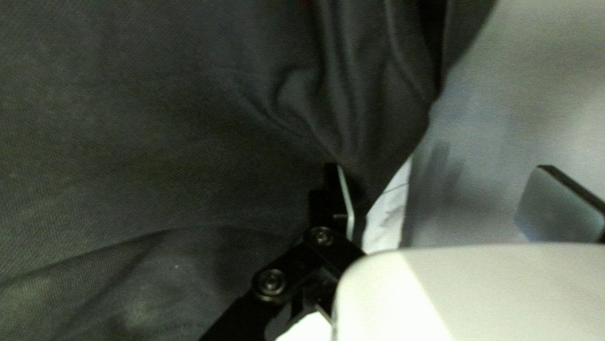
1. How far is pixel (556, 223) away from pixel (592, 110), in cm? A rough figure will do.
It comes to 8 cm.
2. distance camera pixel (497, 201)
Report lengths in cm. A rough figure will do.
Its depth is about 22 cm.
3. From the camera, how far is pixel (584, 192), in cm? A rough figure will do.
12 cm from the camera.
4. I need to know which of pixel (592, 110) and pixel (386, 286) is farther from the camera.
Pixel (592, 110) lies farther out.
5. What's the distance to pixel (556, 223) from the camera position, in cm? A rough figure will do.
Close to 13 cm.
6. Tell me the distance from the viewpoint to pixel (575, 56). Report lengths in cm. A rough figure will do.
About 16 cm.
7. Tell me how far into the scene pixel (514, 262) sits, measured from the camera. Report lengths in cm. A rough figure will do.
About 8 cm.
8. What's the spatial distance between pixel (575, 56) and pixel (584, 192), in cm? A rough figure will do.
About 8 cm.
